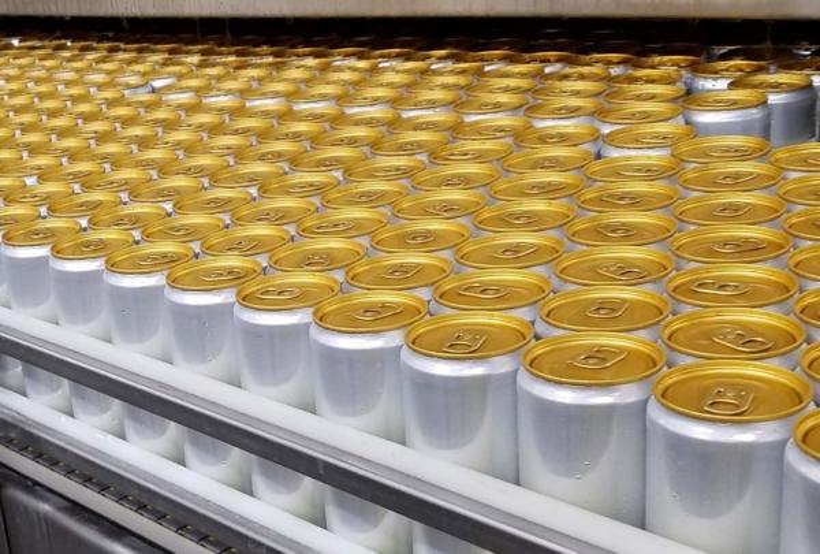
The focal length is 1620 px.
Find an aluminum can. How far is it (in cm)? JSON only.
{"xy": [280, 371], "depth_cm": 72.6}
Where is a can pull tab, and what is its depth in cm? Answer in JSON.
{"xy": [741, 341], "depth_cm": 64.3}
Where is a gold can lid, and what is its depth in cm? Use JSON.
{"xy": [733, 391], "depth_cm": 60.9}
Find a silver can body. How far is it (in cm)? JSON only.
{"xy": [585, 443], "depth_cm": 62.4}
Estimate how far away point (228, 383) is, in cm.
76.2
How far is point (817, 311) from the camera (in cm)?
65.5
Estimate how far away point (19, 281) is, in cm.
86.6
